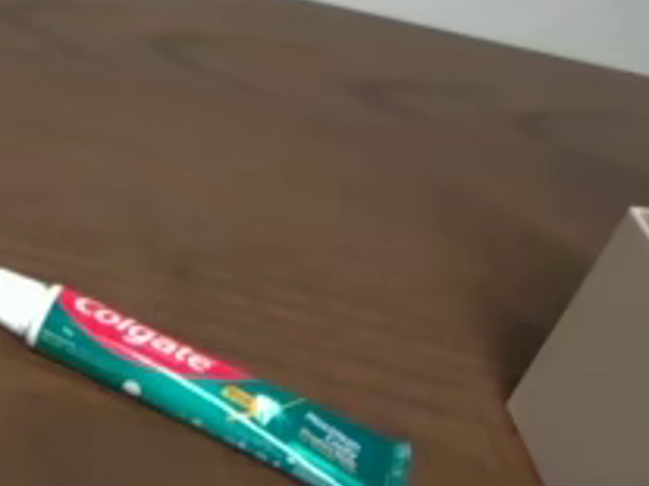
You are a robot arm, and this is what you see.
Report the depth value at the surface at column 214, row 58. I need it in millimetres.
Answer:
Somewhere near 529 mm.
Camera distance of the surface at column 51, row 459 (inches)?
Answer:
It's about 12 in away.
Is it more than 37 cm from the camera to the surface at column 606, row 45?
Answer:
Yes
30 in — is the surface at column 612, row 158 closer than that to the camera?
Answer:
Yes
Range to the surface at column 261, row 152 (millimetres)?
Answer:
473 mm.
